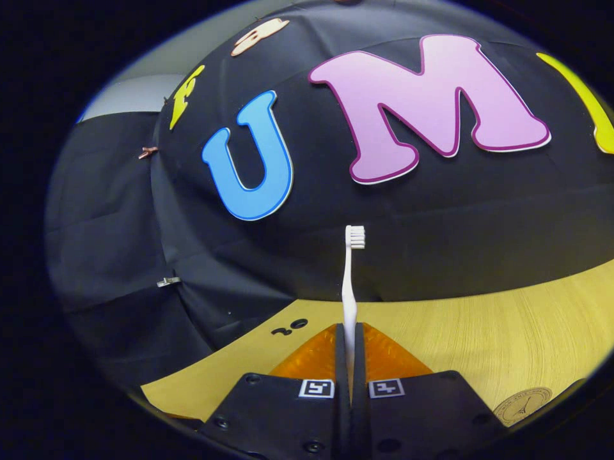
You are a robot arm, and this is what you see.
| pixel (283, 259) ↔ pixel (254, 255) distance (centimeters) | 11.0 |
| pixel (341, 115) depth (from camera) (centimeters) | 31.0 |
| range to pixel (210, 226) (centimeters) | 67.8 |
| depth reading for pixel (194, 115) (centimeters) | 54.8 |
